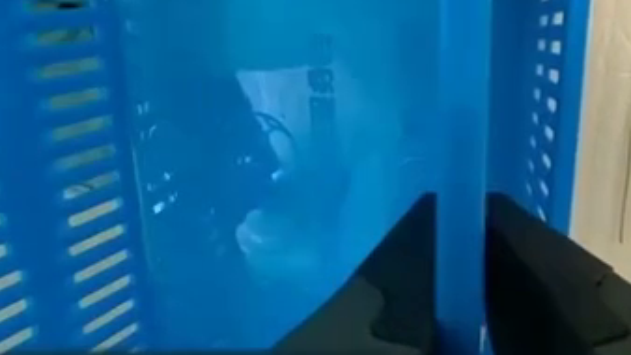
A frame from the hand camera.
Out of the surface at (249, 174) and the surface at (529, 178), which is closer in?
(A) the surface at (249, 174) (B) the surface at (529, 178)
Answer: (B)
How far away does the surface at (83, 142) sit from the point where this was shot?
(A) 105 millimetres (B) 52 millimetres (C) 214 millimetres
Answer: (C)
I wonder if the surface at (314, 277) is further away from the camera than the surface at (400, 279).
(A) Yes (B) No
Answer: (A)
